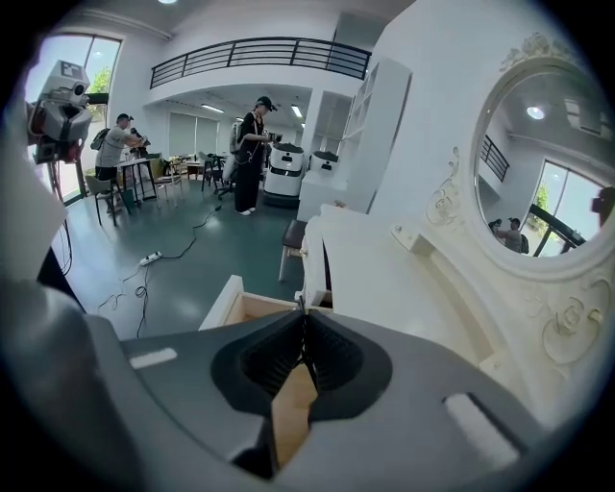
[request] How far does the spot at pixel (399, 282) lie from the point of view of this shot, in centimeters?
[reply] 31.5 centimeters
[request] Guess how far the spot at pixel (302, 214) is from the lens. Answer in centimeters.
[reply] 130.5 centimeters
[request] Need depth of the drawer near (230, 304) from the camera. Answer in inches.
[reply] 9.1 inches
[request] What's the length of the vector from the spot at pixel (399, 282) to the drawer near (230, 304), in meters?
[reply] 0.374 meters
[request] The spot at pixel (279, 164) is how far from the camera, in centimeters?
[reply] 220.1 centimeters
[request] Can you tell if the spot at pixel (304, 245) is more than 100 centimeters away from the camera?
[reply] nope
